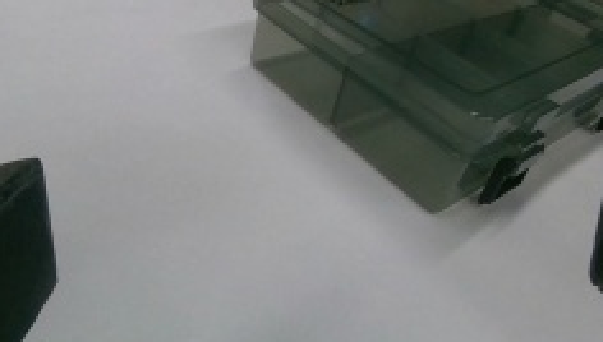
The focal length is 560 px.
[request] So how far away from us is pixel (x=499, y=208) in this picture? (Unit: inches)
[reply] 9.6
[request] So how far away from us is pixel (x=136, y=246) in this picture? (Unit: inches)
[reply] 7.2
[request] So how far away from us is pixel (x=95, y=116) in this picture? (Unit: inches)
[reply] 9.0
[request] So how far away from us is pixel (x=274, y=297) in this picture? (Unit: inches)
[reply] 7.2
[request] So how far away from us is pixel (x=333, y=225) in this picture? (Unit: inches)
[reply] 8.4
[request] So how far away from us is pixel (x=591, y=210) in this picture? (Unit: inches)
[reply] 10.2
